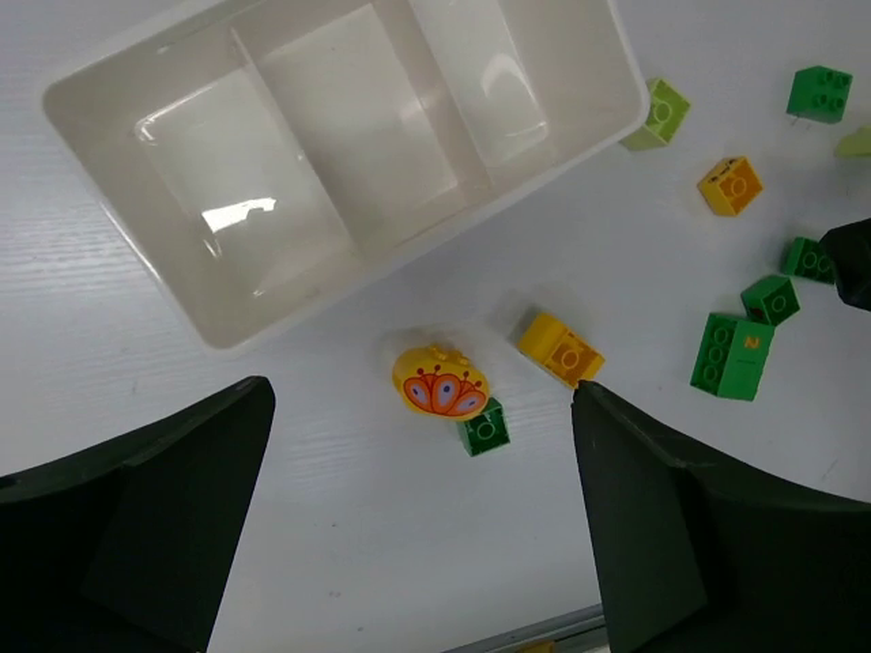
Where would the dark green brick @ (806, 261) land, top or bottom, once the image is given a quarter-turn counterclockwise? top
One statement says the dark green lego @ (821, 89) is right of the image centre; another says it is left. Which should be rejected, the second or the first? the second
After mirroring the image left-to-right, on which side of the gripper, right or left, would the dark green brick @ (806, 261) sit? left
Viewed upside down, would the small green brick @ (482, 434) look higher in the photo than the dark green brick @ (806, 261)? yes
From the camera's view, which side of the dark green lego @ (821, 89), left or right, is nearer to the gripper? left
